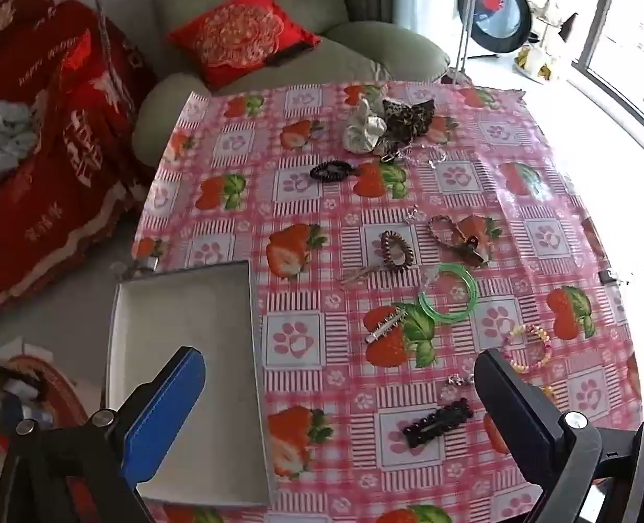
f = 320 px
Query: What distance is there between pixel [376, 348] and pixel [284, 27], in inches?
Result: ~42.6 inches
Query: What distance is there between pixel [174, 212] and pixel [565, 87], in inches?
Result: ~100.9 inches
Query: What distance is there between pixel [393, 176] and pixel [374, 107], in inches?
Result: ~5.6 inches
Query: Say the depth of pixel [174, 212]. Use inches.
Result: ~19.5 inches
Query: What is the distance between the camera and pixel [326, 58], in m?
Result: ~0.861 metres
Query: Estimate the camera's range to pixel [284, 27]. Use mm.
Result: ~904 millimetres
